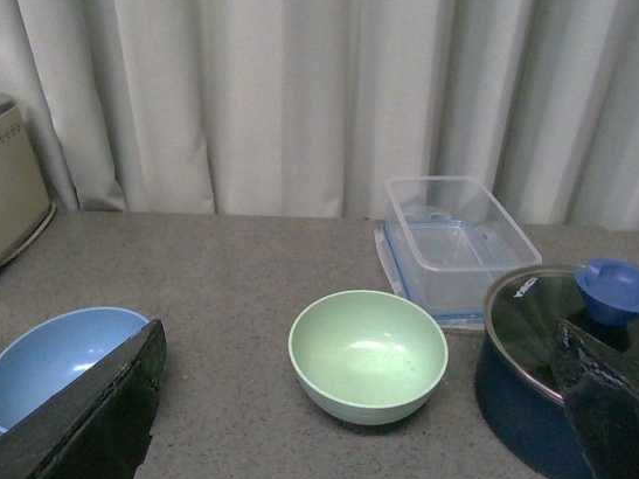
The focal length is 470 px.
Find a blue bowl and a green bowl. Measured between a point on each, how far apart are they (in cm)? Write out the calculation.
Blue bowl: at (54, 354), depth ≈ 42.0 cm
Green bowl: at (368, 352), depth ≈ 44.4 cm
Gap across the image ≈ 28.9 cm
Depth gap = 44.4 - 42.0 = 2.4 cm
Straight-line distance = sqrt(gap across the image^2 + depth gap^2) = sqrt(28.9^2 + 2.4^2) = 29.0 cm
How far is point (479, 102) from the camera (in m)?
0.605
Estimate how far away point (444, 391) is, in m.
0.416
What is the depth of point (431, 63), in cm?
57.1
